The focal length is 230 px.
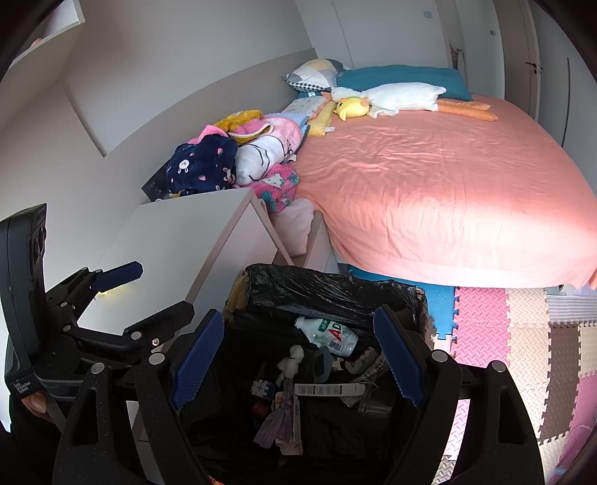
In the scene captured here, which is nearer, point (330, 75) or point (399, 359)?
point (399, 359)

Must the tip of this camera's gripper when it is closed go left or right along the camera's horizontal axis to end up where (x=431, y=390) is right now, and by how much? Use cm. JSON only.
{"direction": "right", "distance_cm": 4.5}

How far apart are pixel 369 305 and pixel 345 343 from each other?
135mm

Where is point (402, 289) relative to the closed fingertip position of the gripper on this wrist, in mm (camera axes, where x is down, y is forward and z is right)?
(16, 160, 140)

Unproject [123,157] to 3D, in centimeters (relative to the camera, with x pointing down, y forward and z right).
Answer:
(-30.6, 54.0, -57.4)

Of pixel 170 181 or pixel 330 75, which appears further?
pixel 330 75

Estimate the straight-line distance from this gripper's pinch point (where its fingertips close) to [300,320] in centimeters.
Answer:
37.3

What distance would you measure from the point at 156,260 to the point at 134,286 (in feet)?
0.237

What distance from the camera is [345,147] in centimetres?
97.6

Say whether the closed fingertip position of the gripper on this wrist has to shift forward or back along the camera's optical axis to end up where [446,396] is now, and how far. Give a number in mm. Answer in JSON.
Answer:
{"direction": "back", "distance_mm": 76}

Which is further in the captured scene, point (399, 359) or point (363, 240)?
point (363, 240)

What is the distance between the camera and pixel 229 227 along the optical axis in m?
0.382

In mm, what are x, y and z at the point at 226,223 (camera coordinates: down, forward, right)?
(-47, 378, -124)

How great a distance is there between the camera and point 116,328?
0.304 metres

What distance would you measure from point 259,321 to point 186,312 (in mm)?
298

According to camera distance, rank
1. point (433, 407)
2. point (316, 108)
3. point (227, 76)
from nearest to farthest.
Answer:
point (433, 407)
point (227, 76)
point (316, 108)

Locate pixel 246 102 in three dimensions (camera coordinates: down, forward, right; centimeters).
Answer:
(-83.4, 107.4, -29.6)

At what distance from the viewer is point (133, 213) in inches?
23.76

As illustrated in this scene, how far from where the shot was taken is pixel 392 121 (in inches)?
41.36

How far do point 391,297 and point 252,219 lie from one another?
292mm

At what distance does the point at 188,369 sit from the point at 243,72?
56.64 inches

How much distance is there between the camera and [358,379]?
1.283ft

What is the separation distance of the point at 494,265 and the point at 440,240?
28.3cm

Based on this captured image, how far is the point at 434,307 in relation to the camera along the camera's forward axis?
851mm

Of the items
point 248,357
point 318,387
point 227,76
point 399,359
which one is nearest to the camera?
point 399,359

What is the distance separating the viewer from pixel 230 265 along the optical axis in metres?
0.391

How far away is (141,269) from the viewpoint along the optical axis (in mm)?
200
